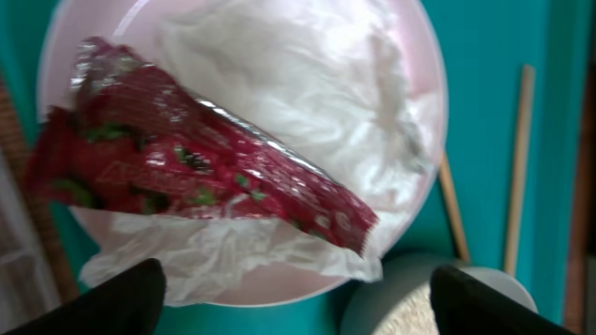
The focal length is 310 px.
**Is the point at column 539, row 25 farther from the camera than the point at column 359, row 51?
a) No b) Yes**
b) Yes

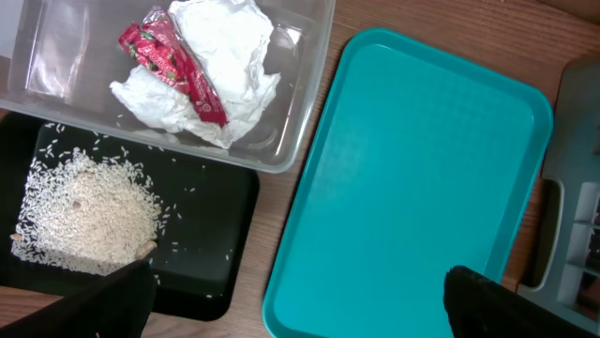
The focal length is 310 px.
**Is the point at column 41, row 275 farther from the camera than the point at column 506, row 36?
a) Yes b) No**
b) No

